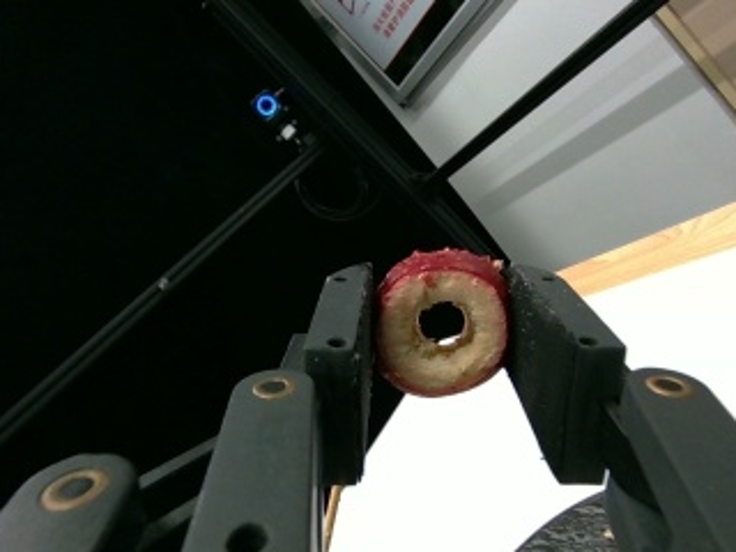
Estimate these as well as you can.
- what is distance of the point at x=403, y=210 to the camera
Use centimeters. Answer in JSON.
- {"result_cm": 154.2}
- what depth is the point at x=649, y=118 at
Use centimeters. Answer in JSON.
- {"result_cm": 128.4}
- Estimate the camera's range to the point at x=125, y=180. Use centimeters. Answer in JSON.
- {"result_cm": 129.3}
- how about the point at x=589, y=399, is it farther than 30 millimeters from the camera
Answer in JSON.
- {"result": true}
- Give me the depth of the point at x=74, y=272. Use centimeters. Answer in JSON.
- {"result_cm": 120.5}
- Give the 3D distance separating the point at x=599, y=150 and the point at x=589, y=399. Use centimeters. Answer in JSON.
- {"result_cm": 153.7}
